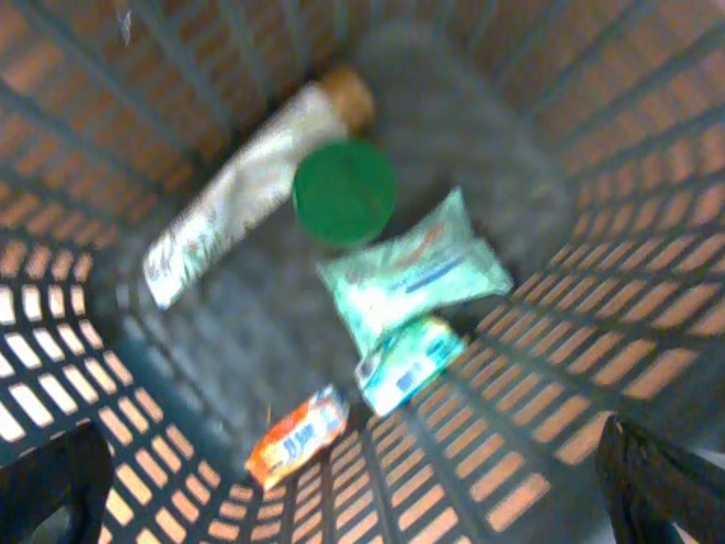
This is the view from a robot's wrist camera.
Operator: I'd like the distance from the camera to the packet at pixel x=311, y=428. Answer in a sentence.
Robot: Measured from the camera, the packet at pixel x=311, y=428 is 334 millimetres away.
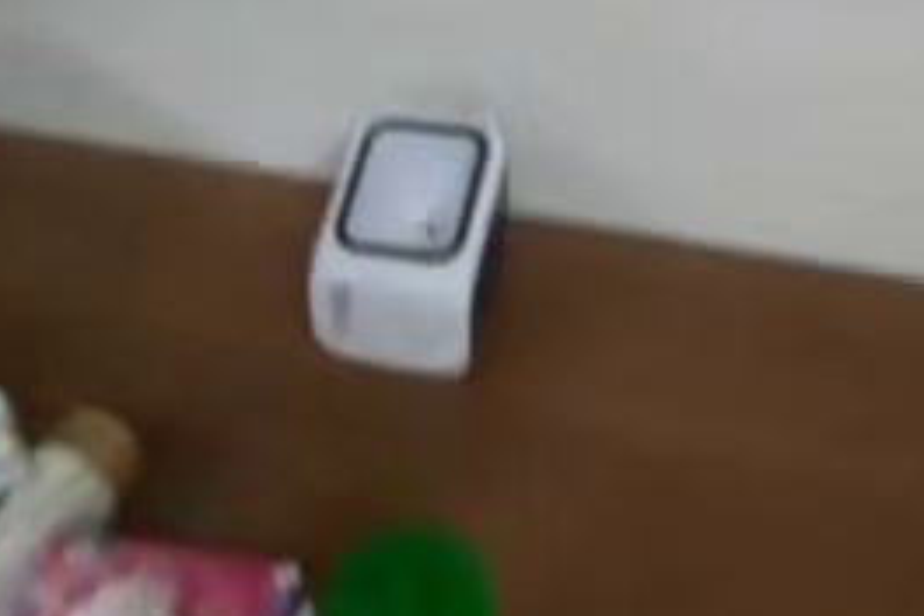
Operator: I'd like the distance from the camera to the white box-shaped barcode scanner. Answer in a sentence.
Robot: Measured from the camera, the white box-shaped barcode scanner is 608 millimetres away.
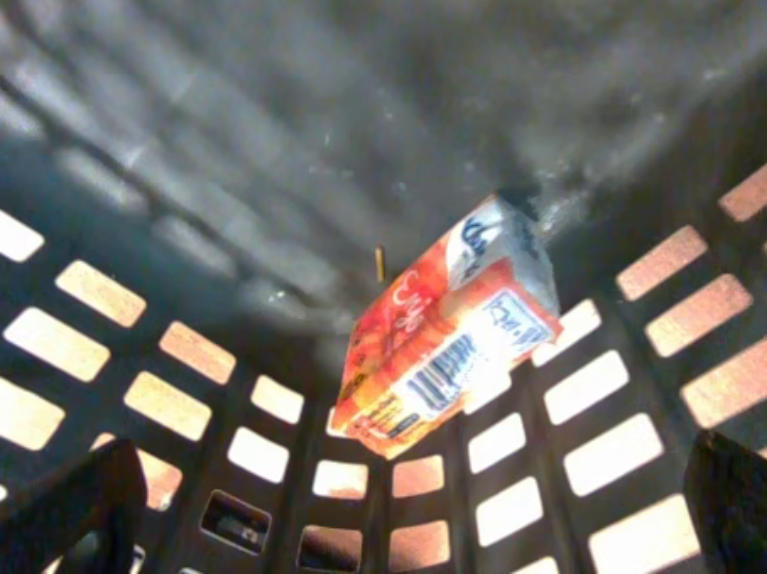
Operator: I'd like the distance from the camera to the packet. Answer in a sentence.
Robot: Measured from the camera, the packet is 147 millimetres away.
